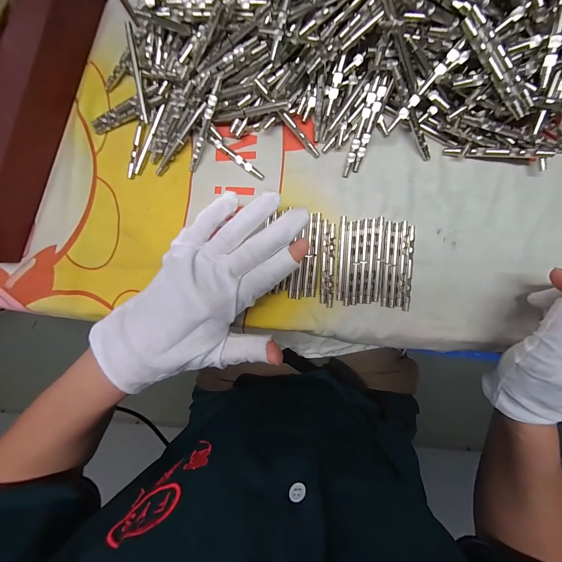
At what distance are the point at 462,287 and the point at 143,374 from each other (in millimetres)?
252

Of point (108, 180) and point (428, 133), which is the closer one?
point (428, 133)

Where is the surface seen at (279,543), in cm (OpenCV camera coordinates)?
(0.0, 13.2, 13.8)

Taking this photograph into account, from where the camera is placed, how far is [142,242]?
0.235 metres

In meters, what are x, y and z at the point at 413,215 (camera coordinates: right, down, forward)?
(0.106, -0.053, 0.213)

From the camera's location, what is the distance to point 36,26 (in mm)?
186

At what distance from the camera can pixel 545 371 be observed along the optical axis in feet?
0.551

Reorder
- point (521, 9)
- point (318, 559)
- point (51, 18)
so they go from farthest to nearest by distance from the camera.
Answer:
point (51, 18)
point (521, 9)
point (318, 559)

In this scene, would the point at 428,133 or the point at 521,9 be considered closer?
the point at 521,9

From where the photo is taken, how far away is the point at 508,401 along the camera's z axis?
0.203 meters

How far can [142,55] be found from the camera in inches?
8.18

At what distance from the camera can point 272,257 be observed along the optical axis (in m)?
0.192

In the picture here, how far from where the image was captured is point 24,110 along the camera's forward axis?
200 millimetres

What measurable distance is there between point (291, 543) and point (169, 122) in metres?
0.281

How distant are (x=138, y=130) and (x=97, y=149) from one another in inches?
1.65

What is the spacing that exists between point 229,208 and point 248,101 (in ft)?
0.270

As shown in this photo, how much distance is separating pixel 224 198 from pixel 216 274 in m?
0.055

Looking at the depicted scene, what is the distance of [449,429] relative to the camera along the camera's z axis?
56.0 centimetres

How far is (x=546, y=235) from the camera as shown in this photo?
0.672ft

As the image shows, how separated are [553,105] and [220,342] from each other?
0.269 meters

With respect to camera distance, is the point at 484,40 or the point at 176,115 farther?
the point at 176,115

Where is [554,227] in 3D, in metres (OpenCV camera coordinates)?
(0.209, -0.041, 0.203)

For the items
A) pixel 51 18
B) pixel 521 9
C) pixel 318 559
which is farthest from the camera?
pixel 51 18
